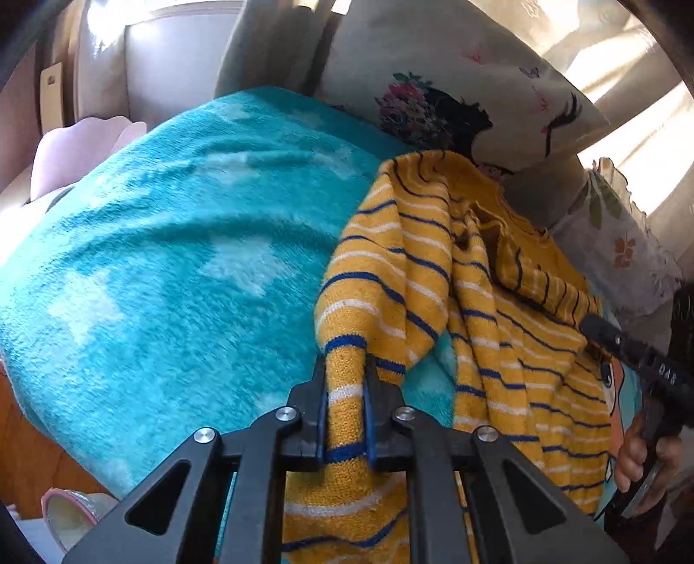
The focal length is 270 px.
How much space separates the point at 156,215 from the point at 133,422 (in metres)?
0.137

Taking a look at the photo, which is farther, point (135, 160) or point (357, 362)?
point (135, 160)

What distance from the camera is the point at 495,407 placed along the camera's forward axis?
14.6cm

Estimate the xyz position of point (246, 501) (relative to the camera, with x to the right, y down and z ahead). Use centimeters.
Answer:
(-2.1, 4.6, 4.1)

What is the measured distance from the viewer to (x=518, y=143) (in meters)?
0.269

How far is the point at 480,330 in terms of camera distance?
0.171 meters

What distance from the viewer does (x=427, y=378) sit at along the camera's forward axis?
0.160m

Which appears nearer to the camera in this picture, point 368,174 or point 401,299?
point 401,299

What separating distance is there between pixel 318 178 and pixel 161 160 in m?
0.151

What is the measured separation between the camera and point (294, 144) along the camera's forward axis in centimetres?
24.8

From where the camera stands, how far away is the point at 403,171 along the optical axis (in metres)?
0.236

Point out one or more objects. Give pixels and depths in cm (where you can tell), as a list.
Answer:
- teal star-patterned blanket [174,260]: 14.2 cm
- yellow sweater [499,304]
- pink-rimmed cup [74,516]
- floral cloth [616,234]
- white pillow [456,87]: 23.3 cm

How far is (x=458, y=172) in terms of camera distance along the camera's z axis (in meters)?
0.306

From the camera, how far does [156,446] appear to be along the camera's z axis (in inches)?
3.47

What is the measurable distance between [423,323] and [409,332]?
0.013m

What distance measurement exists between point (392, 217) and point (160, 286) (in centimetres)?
16.0

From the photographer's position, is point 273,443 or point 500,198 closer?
point 273,443

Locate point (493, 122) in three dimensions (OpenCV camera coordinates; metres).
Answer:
(0.194, -0.221, 0.255)
